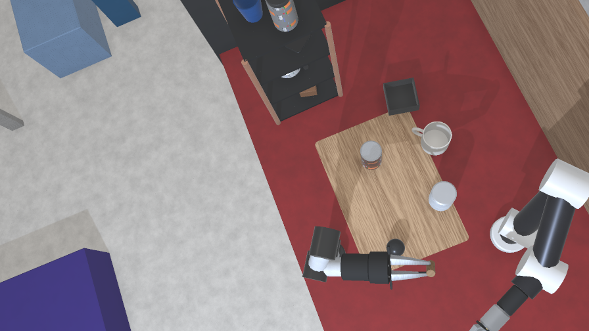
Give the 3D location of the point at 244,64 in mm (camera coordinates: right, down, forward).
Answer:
(-129, -261, 1420)

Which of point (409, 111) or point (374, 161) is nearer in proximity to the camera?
point (374, 161)

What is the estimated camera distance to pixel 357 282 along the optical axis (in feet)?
5.66

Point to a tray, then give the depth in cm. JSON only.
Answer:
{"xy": [401, 96], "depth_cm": 184.8}

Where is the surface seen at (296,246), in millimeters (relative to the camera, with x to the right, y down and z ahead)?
(5, 262, 1782)

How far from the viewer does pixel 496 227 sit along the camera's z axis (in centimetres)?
167.0

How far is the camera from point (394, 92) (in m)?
1.85

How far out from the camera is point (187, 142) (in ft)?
9.62

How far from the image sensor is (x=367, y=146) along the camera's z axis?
5.582ft

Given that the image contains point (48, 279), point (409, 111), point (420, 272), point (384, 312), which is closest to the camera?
point (420, 272)

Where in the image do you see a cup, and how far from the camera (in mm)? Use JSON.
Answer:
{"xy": [251, 12], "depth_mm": 1384}

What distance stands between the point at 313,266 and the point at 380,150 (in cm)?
45.0

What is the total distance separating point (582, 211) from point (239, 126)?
5.677ft

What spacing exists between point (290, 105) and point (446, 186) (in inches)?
23.29

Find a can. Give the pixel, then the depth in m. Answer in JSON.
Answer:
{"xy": [371, 155], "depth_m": 1.693}

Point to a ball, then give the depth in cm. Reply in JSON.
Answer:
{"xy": [396, 247], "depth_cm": 167.9}

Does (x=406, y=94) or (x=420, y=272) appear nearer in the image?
(x=420, y=272)

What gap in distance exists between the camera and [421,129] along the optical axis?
1.74 metres

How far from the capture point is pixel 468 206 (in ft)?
5.68

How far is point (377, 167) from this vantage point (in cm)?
178.9

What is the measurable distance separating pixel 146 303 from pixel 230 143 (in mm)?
907
